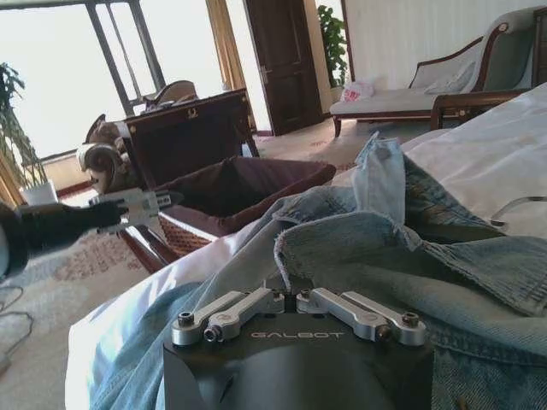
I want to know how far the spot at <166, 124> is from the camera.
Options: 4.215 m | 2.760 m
2.760 m
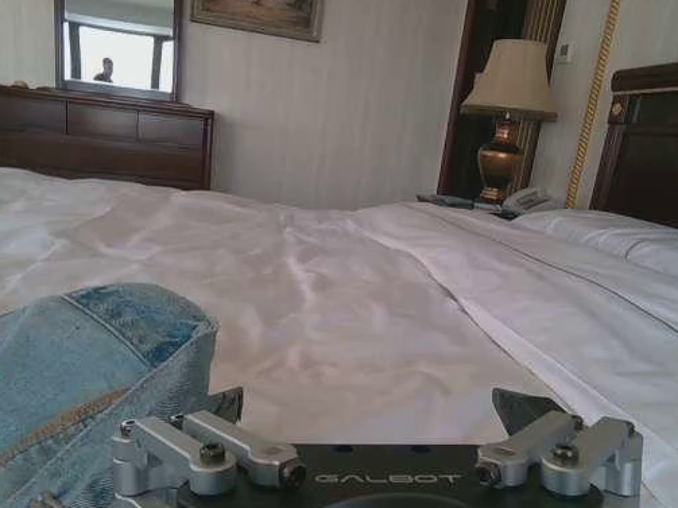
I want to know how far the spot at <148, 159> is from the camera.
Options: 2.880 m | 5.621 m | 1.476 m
2.880 m
